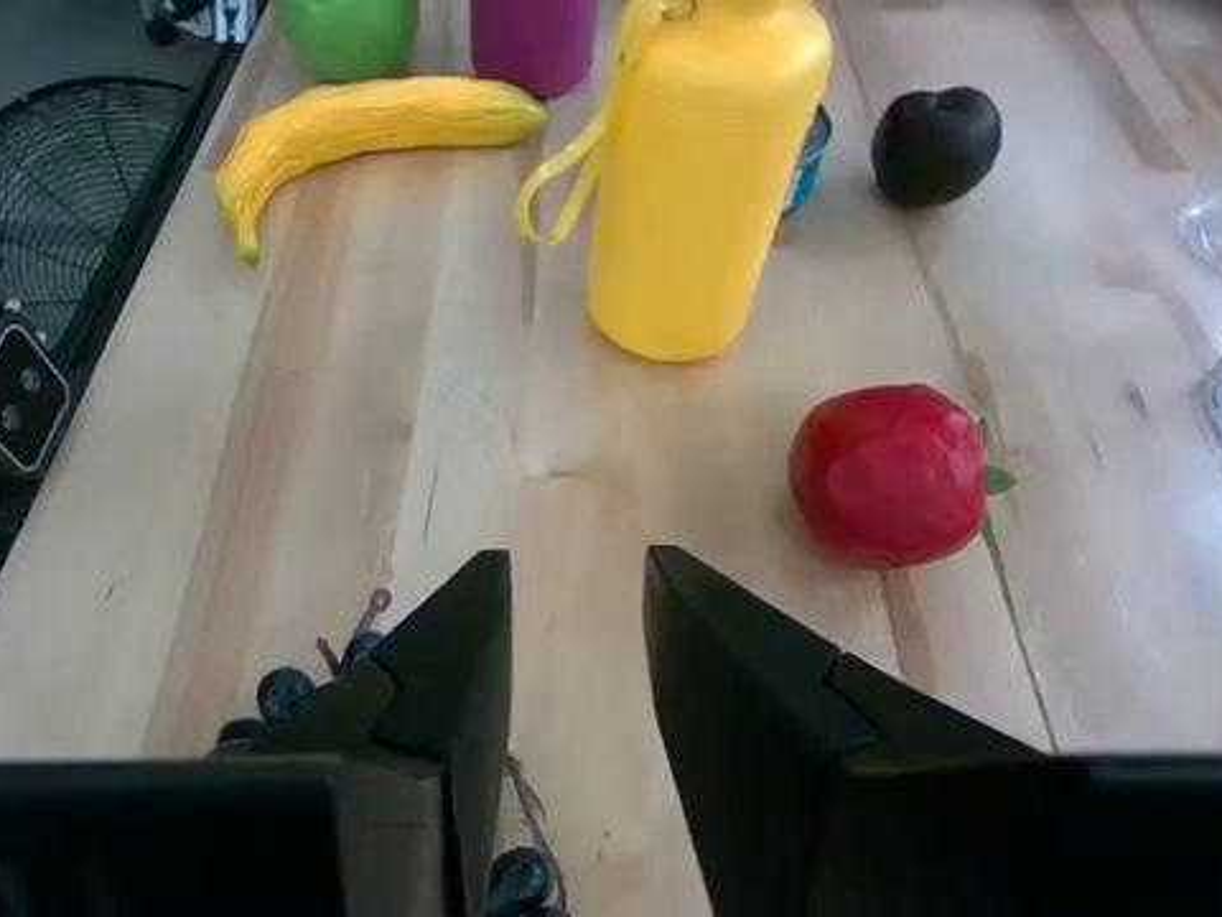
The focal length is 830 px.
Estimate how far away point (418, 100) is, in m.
0.43
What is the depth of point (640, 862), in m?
0.24
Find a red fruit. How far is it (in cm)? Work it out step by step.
Location: (889, 441)
Opposite edges: (887, 388), (887, 566)
Size in the image = 566 - 388 = 178 px
Real size: about 5.9 cm
Distance = focal length * real size / size in the image = 830 * 5.9 / 178 = 27.5 cm
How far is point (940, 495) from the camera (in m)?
0.26
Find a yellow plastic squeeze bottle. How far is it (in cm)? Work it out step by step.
Location: (686, 151)
Opposite edges: (584, 130), (782, 197)
Size in the image = sqrt((782 - 584)^2 + (197 - 130)^2) = 209 px
Real size: about 7.5 cm
Distance = focal length * real size / size in the image = 830 * 7.5 / 209 = 29.8 cm
